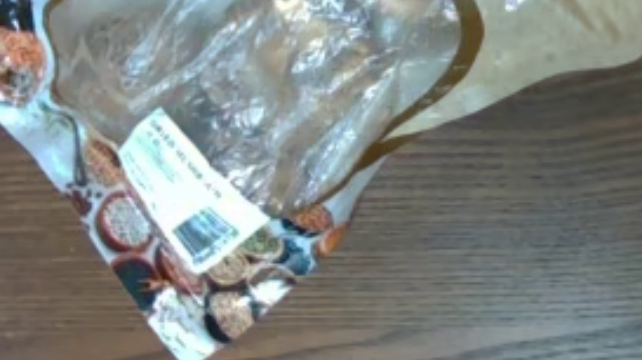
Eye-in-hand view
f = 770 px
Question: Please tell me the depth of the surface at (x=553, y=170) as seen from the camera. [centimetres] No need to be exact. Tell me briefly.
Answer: Looks like 24 cm.

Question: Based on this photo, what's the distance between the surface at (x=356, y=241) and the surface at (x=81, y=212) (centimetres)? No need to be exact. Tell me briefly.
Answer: Roughly 9 cm.

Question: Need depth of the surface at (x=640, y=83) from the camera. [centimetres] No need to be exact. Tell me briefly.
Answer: Approximately 22 cm.

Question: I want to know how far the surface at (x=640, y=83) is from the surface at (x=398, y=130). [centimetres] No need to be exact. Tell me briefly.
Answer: 8 cm or so.

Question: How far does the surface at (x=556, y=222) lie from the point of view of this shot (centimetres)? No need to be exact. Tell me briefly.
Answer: Roughly 25 cm.

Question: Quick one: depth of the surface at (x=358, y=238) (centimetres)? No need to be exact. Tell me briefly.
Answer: About 27 cm from the camera.

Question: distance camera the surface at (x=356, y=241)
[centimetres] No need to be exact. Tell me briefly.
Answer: Roughly 27 cm from the viewpoint.

